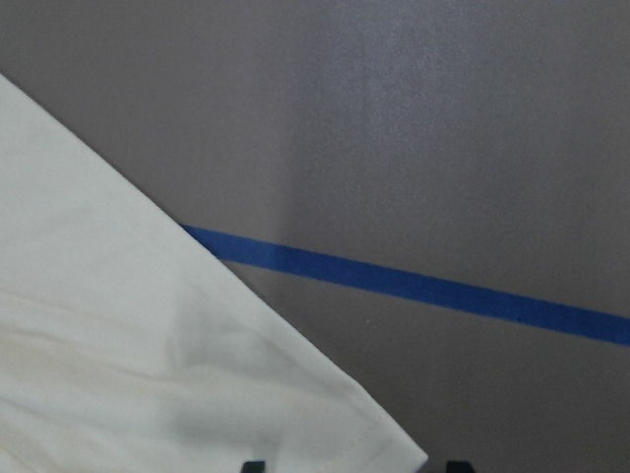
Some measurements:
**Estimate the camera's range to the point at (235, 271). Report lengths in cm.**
17.6 centimetres

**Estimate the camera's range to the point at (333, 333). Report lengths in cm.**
17.1 centimetres

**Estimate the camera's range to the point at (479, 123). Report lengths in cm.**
18.1 centimetres

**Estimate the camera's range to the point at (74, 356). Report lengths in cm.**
17.0 centimetres

